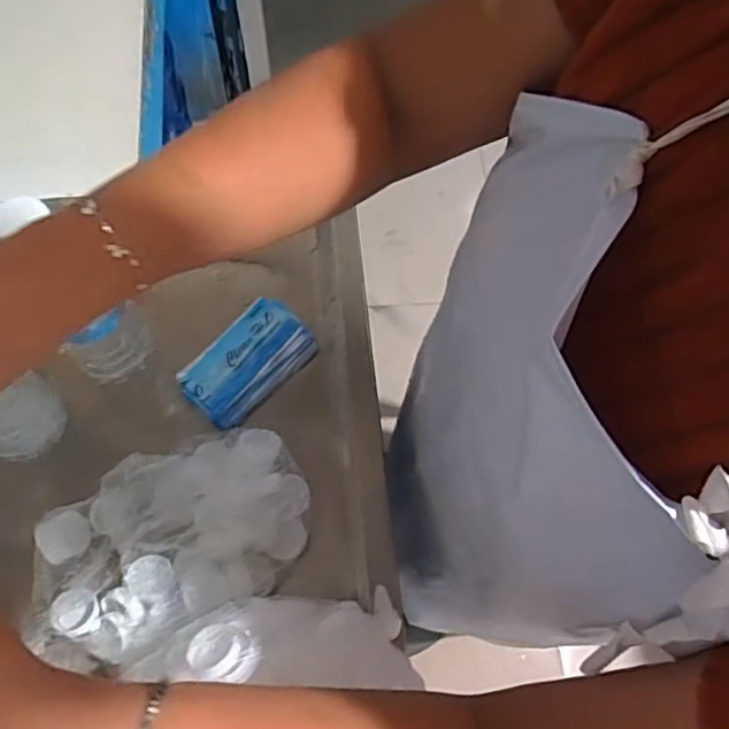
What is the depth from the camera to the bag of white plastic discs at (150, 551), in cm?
48.3
